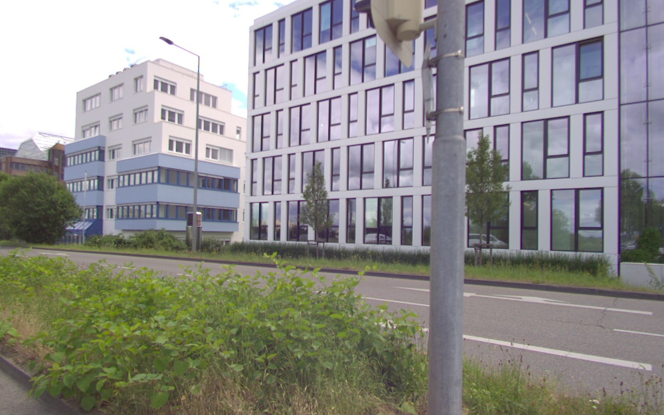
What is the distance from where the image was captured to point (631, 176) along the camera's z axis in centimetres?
2039

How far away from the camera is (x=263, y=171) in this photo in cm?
3315

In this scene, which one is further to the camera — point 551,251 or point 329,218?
point 329,218

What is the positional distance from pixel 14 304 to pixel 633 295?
38.0ft

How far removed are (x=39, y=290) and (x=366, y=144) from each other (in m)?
22.6

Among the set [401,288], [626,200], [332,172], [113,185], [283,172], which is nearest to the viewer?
[401,288]

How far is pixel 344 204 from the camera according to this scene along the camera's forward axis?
92.6ft

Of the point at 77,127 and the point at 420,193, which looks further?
the point at 77,127

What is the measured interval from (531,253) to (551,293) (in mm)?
12915

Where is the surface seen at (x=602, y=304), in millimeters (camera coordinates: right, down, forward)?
(5293, 1847, 8404)

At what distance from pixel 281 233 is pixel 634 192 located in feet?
71.2

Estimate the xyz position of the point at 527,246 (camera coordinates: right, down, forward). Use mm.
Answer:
(10044, 1955, 21856)

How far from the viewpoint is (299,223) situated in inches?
982

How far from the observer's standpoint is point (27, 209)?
32.3 metres

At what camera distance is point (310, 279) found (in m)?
12.1

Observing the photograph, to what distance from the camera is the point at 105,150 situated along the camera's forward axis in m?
51.6

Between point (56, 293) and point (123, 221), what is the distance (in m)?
44.2

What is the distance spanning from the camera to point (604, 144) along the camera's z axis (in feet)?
65.5

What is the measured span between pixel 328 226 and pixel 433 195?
6.57 meters

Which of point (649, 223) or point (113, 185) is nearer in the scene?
point (649, 223)

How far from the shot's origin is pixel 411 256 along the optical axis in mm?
24069

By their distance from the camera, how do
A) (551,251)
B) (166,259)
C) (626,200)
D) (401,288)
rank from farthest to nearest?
(626,200) > (551,251) > (166,259) > (401,288)

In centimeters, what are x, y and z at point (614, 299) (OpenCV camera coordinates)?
(583, 186, 887)
